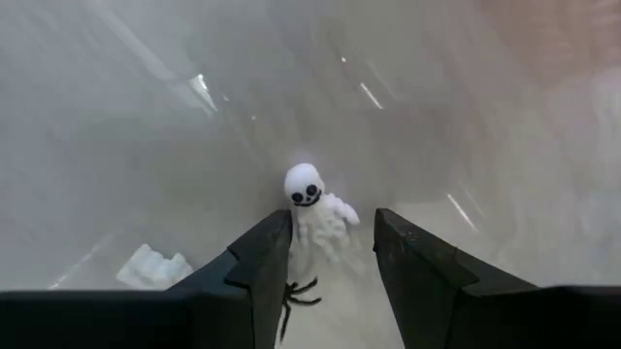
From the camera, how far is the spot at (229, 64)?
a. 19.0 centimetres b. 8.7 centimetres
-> b
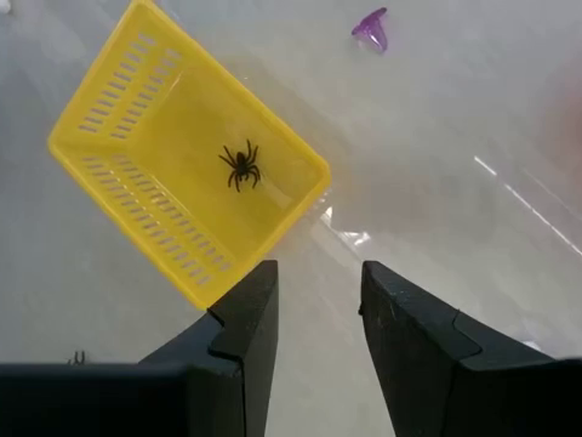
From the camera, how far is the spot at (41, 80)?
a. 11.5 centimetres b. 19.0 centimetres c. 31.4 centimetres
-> c
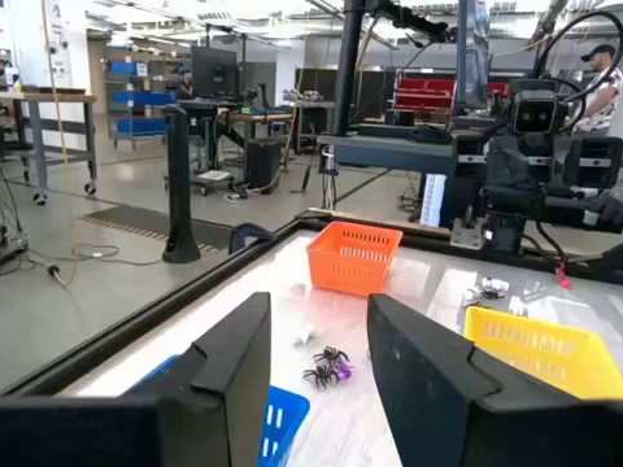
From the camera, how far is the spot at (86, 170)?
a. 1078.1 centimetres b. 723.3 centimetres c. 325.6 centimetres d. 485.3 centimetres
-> d
